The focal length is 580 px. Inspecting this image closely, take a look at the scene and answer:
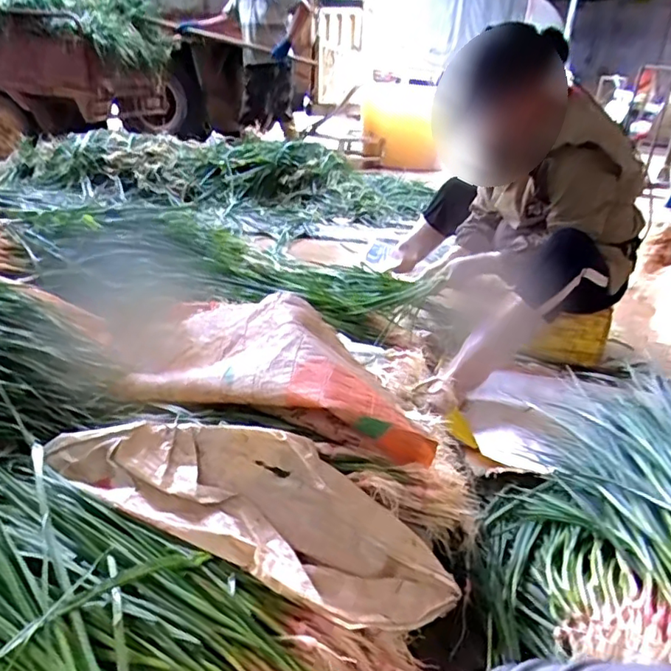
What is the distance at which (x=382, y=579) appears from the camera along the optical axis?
65.3 centimetres

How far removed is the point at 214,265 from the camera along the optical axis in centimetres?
146.7

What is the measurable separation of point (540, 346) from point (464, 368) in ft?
1.198

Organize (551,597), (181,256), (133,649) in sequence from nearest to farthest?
(133,649) < (551,597) < (181,256)

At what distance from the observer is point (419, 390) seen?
1086 mm

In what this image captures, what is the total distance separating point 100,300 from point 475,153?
1.338 m

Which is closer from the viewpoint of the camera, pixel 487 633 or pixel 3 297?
pixel 487 633

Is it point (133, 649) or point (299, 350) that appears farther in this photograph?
point (299, 350)

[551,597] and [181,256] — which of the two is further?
[181,256]

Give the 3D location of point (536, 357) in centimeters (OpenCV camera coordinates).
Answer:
(61.8, 6.7, 177.4)

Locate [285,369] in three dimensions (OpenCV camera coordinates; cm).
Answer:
(-6.5, 4.4, 75.8)

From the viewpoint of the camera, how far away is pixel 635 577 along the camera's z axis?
2.231 ft

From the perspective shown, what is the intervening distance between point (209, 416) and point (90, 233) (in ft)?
3.444

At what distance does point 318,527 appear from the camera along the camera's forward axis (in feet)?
2.238

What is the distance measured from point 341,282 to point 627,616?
1.410 m

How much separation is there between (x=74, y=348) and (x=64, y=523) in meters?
0.398

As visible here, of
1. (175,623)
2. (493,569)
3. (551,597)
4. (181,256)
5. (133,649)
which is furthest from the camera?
(181,256)

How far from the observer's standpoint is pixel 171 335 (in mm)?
1045

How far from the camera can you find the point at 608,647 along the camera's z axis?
62.5cm

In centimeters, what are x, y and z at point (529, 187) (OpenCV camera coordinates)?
(52.9, -40.4, 157.6)

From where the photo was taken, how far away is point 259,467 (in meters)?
0.704

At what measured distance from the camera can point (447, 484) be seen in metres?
0.754

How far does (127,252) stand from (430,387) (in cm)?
99.6
